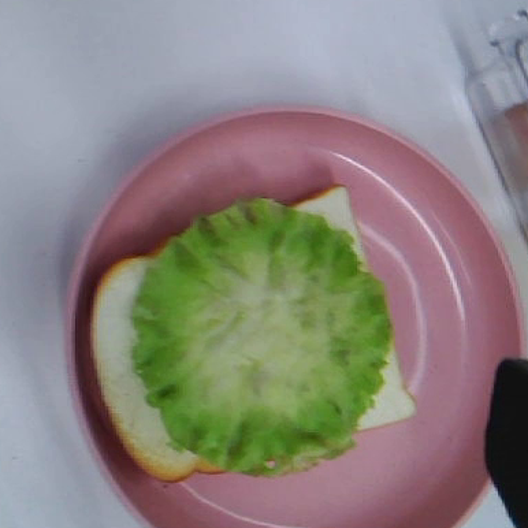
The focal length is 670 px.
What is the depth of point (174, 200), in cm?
30.6
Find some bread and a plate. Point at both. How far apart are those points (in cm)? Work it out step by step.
Bread: pixel (136, 420), depth ≈ 28.5 cm
Plate: pixel (339, 524), depth ≈ 31.0 cm
Offset across the image ≈ 10.5 cm
Depth offset = 31.0 - 28.5 = 2.5 cm
Distance = √(offset across the image² + depth offset²) = √(10.5² + 2.5²) = 10.8 cm
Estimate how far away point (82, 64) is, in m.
0.32
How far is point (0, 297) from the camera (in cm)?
30.5
